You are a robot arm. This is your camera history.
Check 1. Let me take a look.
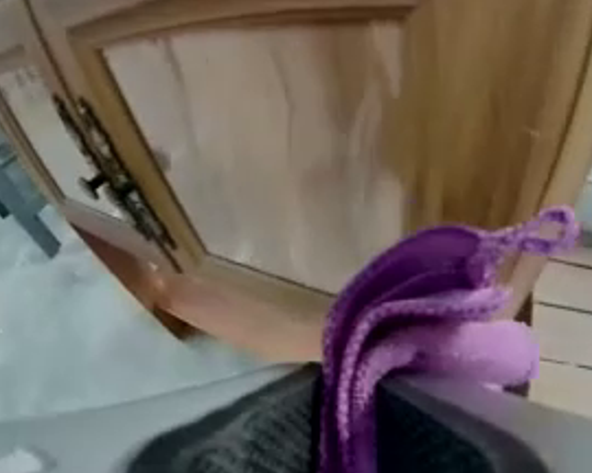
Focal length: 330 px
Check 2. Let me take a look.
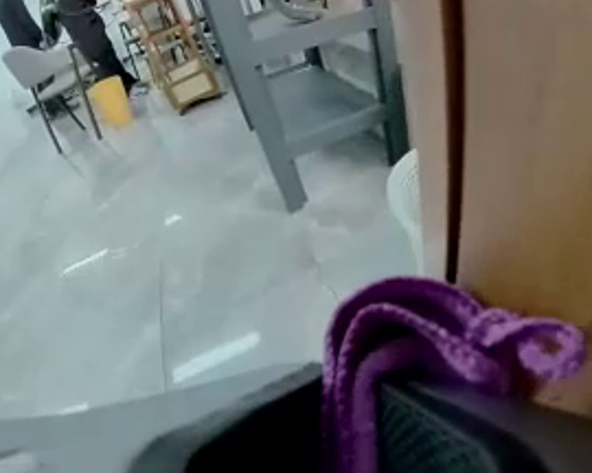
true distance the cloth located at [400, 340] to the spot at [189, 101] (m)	2.079
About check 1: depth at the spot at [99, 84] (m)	0.189
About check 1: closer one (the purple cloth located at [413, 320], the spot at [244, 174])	purple cloth located at [413, 320]
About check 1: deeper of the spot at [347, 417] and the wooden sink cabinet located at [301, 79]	wooden sink cabinet located at [301, 79]
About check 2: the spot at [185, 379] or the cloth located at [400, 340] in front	cloth located at [400, 340]
